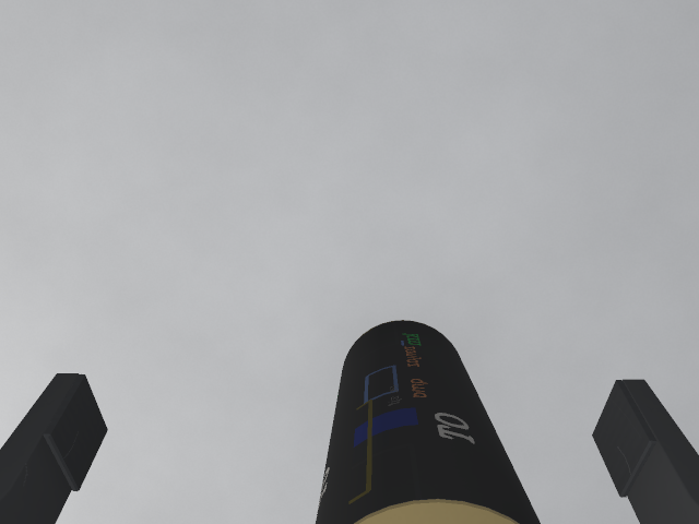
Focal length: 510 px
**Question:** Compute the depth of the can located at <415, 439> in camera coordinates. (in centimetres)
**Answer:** 11.8 cm

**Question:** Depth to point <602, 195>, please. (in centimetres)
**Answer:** 21.1 cm

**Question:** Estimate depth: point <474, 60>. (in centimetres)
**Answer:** 20.5 cm

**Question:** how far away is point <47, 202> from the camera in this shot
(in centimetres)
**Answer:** 22.2 cm

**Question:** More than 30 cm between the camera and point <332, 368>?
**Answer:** No

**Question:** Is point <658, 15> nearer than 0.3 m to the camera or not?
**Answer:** Yes

